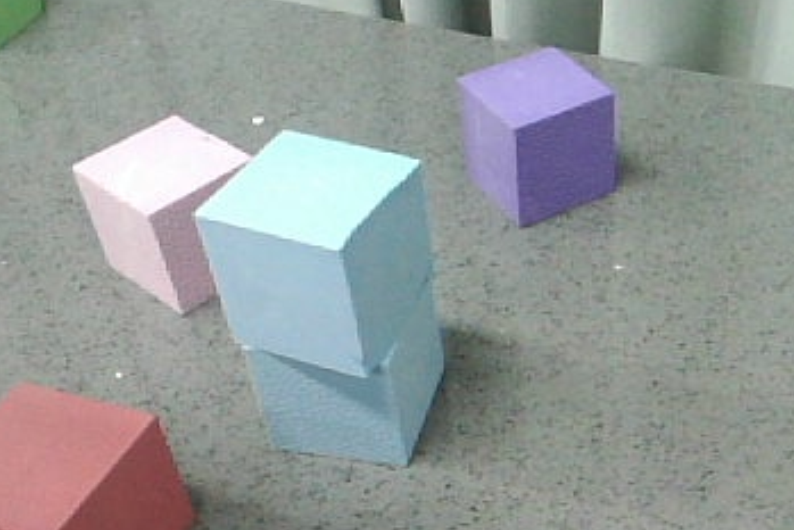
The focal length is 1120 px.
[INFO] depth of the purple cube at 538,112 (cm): 55.2
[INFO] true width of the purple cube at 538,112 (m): 0.083
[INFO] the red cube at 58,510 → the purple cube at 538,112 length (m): 0.295
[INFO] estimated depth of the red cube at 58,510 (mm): 378
